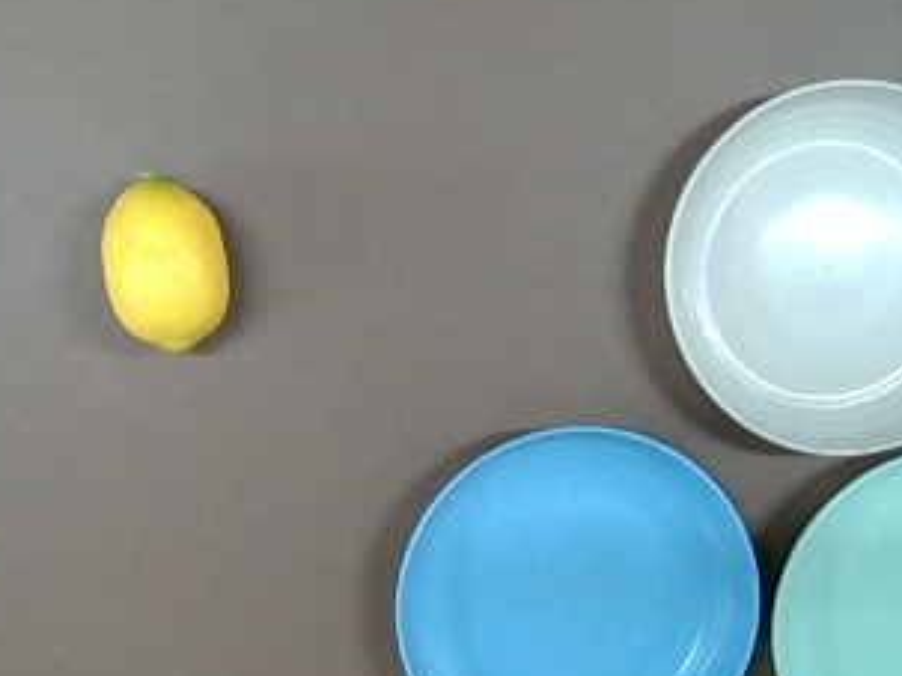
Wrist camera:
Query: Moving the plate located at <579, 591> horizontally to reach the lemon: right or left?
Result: left
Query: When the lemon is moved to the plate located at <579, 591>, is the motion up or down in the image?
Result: down
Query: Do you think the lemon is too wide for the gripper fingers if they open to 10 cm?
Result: no
